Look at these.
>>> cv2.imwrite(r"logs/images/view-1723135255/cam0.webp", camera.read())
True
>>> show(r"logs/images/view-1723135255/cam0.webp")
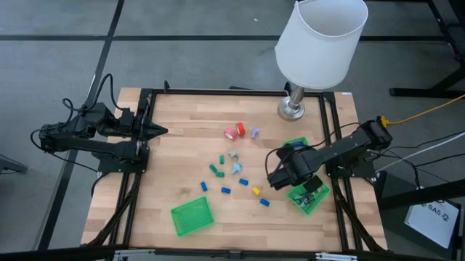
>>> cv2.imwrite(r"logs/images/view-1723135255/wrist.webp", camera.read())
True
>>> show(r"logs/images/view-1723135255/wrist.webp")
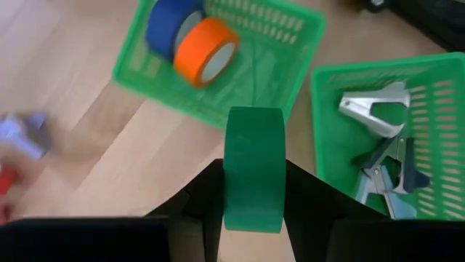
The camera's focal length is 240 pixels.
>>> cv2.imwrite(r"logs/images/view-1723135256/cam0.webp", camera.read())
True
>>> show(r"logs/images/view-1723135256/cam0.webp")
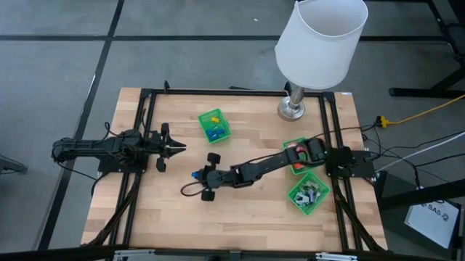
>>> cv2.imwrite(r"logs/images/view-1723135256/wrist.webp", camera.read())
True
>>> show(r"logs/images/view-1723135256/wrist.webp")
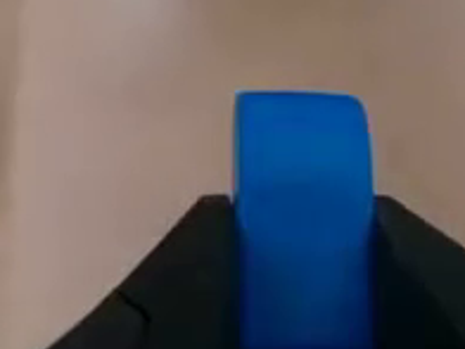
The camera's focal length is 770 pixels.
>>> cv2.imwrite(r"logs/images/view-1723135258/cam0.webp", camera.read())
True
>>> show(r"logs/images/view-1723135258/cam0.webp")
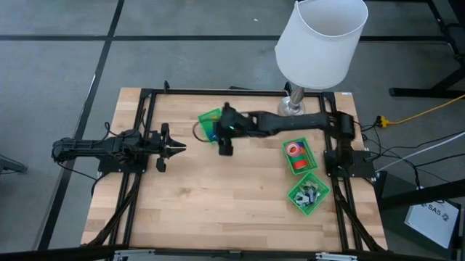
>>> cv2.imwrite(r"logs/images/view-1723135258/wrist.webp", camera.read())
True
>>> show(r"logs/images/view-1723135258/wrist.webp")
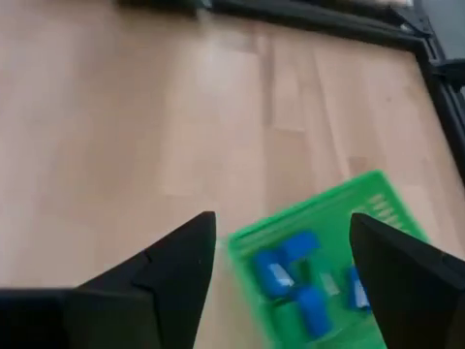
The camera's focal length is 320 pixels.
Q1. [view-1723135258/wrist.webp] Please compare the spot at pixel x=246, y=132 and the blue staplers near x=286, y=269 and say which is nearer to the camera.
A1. the blue staplers near x=286, y=269

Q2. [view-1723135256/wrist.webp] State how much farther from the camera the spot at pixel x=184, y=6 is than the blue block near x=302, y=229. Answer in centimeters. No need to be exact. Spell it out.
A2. eleven centimetres

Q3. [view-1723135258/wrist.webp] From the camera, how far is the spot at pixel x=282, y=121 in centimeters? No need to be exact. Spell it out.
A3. thirty-three centimetres

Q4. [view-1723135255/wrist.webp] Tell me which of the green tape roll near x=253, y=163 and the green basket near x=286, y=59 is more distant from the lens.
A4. the green basket

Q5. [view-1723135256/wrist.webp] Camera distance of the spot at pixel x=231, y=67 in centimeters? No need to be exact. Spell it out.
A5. twenty centimetres

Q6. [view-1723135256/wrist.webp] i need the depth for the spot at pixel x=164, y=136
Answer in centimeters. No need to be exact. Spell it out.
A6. eighteen centimetres

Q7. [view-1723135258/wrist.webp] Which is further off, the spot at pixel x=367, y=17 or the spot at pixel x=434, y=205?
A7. the spot at pixel x=367, y=17

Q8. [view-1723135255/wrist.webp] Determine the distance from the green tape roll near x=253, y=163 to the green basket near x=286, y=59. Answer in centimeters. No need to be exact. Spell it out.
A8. seventeen centimetres

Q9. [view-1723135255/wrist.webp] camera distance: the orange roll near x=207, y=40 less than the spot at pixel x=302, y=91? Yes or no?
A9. yes

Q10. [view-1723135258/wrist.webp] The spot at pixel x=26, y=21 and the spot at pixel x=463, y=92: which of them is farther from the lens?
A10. the spot at pixel x=463, y=92

